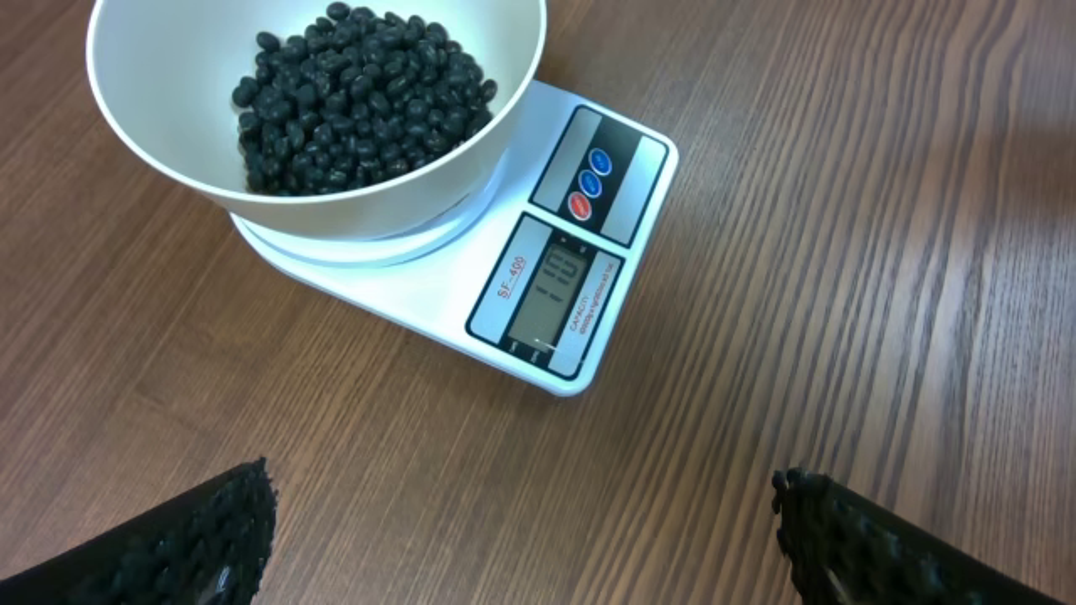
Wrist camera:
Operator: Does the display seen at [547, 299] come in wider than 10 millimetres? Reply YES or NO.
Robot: YES
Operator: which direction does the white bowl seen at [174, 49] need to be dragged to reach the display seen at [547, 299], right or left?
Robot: right
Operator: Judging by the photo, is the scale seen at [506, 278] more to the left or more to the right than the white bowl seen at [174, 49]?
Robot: right
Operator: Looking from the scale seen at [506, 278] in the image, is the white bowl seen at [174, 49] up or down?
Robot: up
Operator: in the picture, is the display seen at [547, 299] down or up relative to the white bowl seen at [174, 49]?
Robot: down
